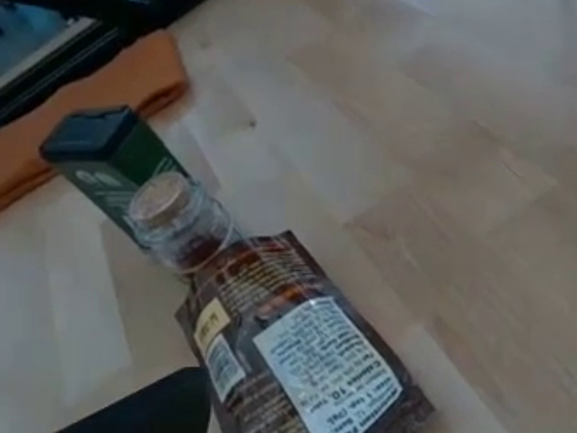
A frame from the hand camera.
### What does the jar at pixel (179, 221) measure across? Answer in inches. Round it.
2 in

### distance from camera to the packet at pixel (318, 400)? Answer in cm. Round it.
23 cm

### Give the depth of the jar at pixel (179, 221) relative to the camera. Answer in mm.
253 mm

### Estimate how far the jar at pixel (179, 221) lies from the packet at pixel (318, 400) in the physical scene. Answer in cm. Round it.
10 cm

